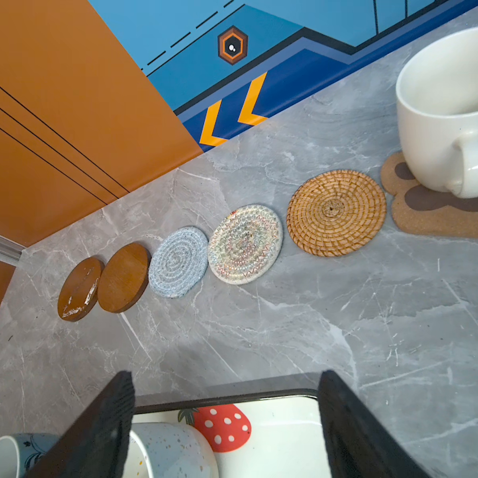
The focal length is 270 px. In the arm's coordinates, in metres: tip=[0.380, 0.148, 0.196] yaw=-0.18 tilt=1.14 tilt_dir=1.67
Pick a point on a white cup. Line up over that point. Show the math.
White cup: at (469, 103)
Going straight down, the gripper lands at: (337, 407)
Offset right in the picture ≈ 0.169 m
Offset up in the picture ≈ 0.206 m
Picture right, in the arm's axes = (cos(yaw), sin(yaw)) = (cos(-0.18), sin(-0.18)) = (0.984, -0.179)
Picture up, in the arm's axes = (-sin(yaw), cos(yaw)) = (0.179, 0.984)
Move = offset right × picture right + offset up × picture up = 0.169 × (0.984, -0.179) + 0.206 × (0.179, 0.984) = (0.203, 0.172) m
Target = tip + move = (0.380, 0.148) + (0.203, 0.172) = (0.583, 0.320) m
Distance to move = √(0.203² + 0.172²) = 0.266 m
Lined up already (within 0.02 m)? 0.266 ≥ 0.02, so no
